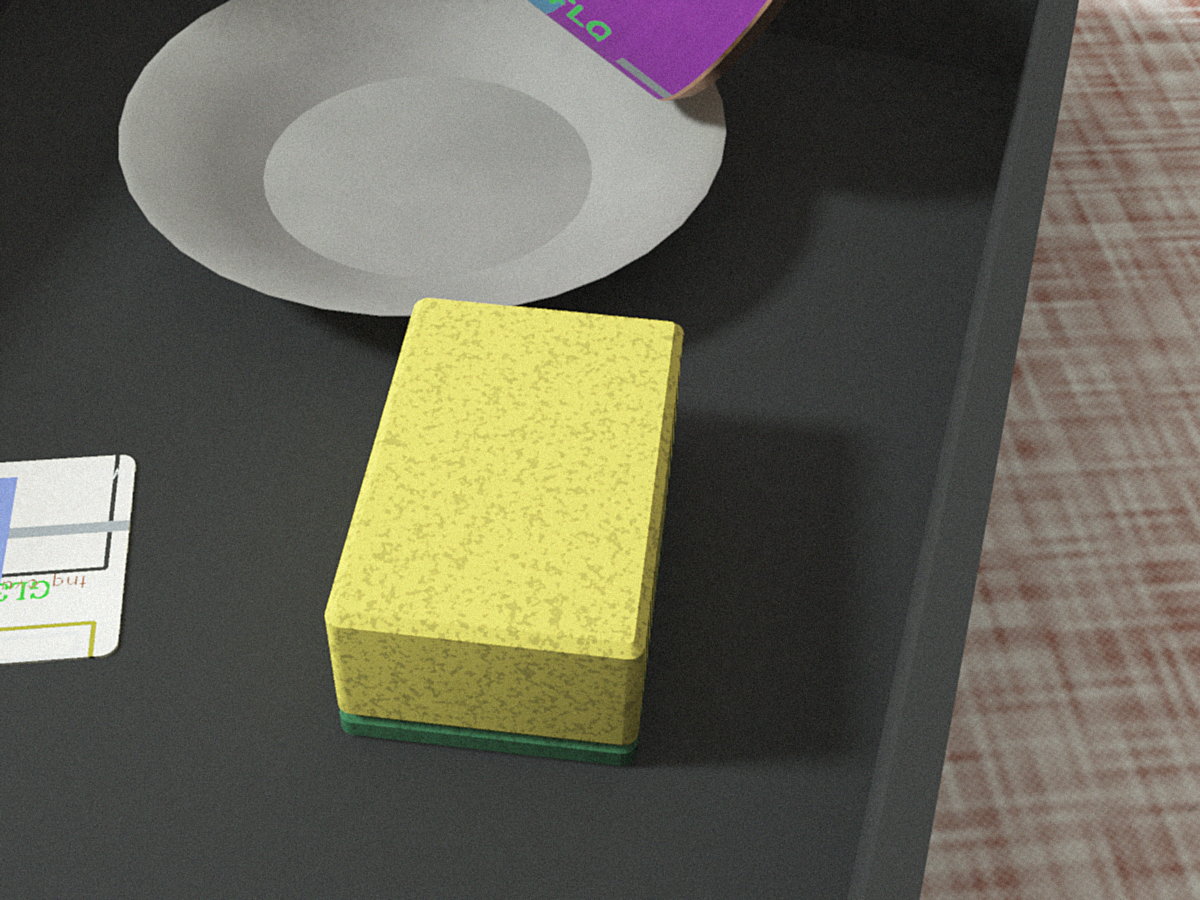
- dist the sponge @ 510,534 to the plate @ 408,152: 16.4cm.
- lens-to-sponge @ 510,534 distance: 30.6cm.
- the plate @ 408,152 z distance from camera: 43.7cm.
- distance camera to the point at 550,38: 46.0cm.
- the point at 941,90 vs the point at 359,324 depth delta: 7.3cm.
